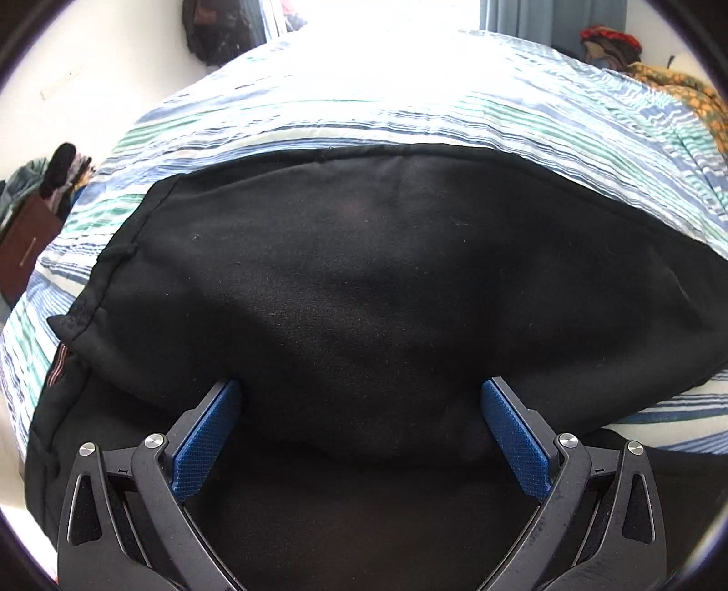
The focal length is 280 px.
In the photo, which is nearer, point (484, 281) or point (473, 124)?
point (484, 281)

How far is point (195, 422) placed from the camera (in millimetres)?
74

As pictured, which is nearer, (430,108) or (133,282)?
(133,282)

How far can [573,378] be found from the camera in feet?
0.33

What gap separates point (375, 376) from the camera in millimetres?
108

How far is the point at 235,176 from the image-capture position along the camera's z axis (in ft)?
0.63

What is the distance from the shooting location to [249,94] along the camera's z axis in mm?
337

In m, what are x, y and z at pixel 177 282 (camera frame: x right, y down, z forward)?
(-0.099, -0.007, 0.126)

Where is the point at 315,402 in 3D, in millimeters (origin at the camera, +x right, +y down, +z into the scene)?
(-18, 42, 104)

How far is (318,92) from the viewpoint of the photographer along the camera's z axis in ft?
0.97

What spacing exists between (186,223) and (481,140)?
0.24 meters

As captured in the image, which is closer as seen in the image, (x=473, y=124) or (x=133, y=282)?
(x=133, y=282)

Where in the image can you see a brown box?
(27, 245)

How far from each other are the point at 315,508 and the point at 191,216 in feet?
0.62

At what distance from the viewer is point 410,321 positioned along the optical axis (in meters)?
0.12

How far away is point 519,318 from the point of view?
116 millimetres

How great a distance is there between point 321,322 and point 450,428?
6.9cm

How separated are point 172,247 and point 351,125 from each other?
0.19 metres
